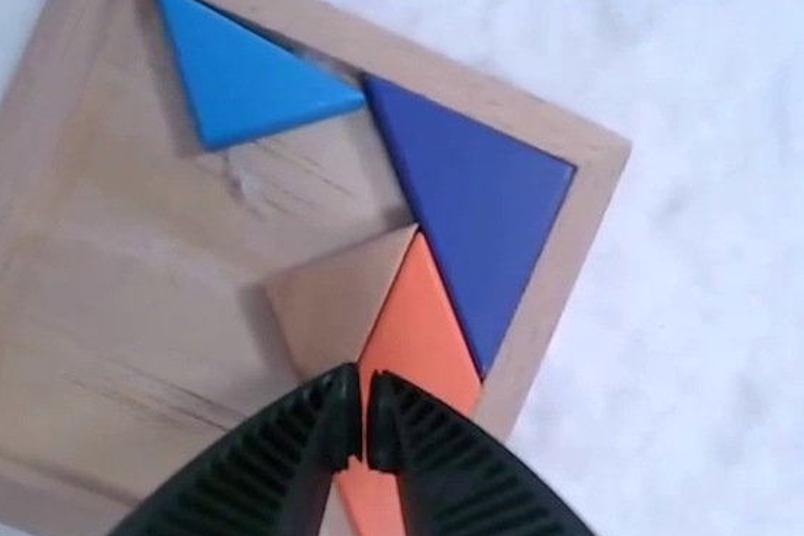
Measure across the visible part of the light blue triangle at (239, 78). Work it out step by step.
Real size ≈ 2.6 cm
Edge pixels: (204, 147), (263, 35)
Size in the image = √((263 - 204)² + (147 - 35)²) = 127 px
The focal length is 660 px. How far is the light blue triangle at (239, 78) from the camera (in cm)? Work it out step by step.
Distance from the camera = focal length · real size / size in the image = 660 · 2.6 / 127 = 13.5 cm
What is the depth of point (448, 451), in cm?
10.2
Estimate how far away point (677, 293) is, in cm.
14.8
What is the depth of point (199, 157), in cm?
14.0
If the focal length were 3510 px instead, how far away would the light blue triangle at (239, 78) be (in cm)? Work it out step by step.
Distance from the camera = focal length · real size / size in the image = 3510 · 2.6 / 127 = 71.9 cm
